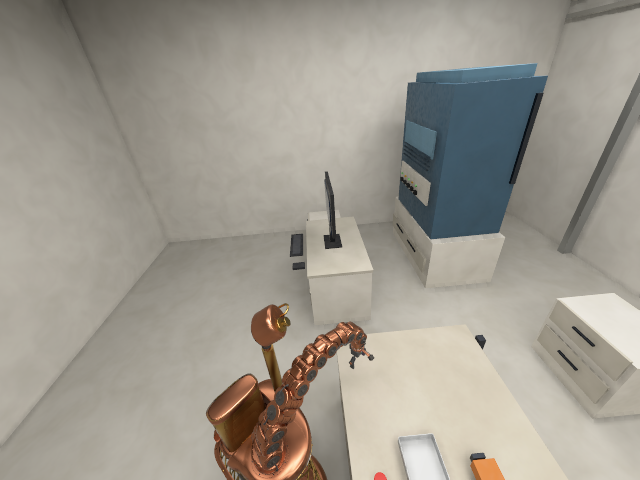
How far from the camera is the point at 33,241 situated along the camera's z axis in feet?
8.630

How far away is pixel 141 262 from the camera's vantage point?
13.736 feet

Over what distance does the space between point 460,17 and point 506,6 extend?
0.595 meters

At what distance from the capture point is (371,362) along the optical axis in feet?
5.771

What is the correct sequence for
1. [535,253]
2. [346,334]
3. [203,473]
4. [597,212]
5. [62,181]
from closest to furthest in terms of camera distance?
[346,334] < [203,473] < [62,181] < [597,212] < [535,253]

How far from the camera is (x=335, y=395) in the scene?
2.368 m

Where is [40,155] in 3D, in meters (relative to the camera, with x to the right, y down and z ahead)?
(-2.926, -0.885, 2.779)

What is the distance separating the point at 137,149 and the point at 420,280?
4.651 m

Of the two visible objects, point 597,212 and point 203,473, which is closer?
point 203,473

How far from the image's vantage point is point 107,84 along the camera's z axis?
3.668 m

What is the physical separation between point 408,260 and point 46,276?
430.6 cm

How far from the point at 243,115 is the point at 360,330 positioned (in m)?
3.739

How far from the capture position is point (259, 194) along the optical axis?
4.611 metres

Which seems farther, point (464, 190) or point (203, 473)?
point (464, 190)

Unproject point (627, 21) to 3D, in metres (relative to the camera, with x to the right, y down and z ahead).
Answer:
(3.359, -2.387, 2.899)

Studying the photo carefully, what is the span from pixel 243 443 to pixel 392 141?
4.224m

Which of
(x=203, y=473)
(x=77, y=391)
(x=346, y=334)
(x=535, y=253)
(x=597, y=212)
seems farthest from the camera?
(x=535, y=253)

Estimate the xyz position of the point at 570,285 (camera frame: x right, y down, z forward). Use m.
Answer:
(3.089, 0.561, 3.273)

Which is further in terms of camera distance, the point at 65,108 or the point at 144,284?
the point at 144,284

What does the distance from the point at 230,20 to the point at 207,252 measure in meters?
3.348

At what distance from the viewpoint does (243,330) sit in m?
3.075

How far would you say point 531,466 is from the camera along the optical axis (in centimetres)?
124.8

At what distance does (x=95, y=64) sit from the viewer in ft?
11.631
